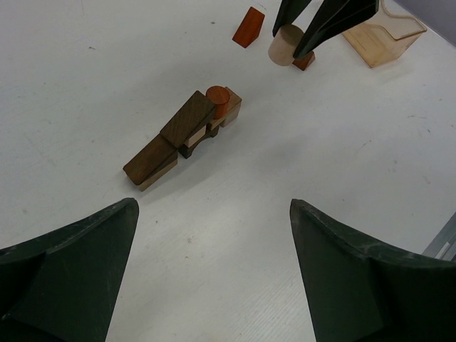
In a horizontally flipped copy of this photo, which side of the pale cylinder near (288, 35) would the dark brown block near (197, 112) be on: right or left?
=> right
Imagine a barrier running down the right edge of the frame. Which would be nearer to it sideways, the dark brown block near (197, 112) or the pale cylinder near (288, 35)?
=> the pale cylinder
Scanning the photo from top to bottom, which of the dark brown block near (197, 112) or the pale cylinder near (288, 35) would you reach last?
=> the dark brown block
